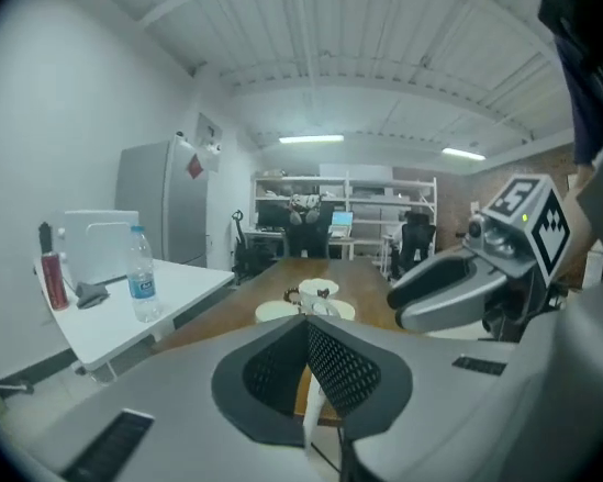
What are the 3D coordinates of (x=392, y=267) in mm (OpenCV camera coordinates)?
(1614, 491, 2714)

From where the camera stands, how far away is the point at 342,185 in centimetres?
355.9

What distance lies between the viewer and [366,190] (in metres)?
3.695

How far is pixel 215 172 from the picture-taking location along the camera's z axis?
187.0 cm

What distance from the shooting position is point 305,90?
1.776 m

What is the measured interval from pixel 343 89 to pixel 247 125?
7.030 feet

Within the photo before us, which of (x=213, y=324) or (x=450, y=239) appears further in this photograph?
(x=450, y=239)

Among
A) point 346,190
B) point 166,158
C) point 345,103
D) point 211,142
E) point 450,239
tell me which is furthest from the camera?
point 450,239

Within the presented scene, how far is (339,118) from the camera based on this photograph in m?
2.592

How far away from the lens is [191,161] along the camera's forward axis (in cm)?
101.4

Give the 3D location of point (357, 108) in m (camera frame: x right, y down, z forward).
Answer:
(0.961, -2.271, 2.239)

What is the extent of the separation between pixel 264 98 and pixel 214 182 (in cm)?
165.1

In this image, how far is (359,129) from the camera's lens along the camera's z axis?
114.94 inches

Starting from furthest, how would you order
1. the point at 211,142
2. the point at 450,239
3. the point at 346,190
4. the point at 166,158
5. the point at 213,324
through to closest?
the point at 450,239
the point at 346,190
the point at 211,142
the point at 166,158
the point at 213,324

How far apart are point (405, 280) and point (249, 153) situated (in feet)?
12.400

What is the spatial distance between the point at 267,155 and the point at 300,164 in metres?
0.890

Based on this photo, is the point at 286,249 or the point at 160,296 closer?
the point at 160,296

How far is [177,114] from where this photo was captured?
120.4cm

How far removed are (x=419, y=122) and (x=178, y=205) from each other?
3903mm

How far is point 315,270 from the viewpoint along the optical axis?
91.5 centimetres

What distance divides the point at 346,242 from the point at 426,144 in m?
3.296

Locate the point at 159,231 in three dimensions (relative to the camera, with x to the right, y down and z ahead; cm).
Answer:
(-88.5, -4.5, 85.5)

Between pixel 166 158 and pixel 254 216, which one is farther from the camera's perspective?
pixel 254 216
